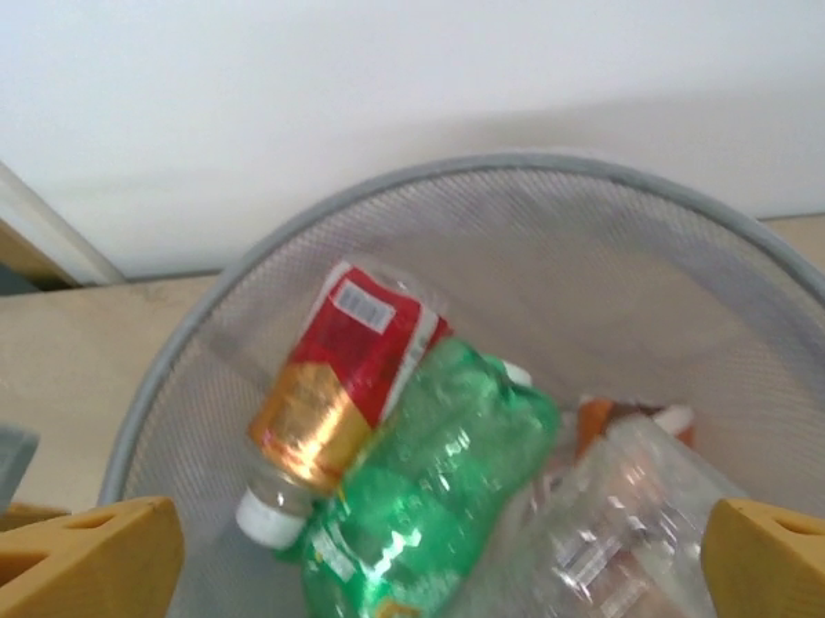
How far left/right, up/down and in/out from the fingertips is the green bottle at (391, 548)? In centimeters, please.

left: 1.8 cm / down: 8.4 cm / forward: 6.8 cm

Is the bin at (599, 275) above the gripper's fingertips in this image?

yes

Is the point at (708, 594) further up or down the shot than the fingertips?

down

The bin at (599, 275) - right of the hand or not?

yes

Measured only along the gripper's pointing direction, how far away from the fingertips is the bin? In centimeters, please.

around 17.1 cm

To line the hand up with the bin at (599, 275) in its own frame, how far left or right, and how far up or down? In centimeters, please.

right: 7.3 cm / down: 2.0 cm

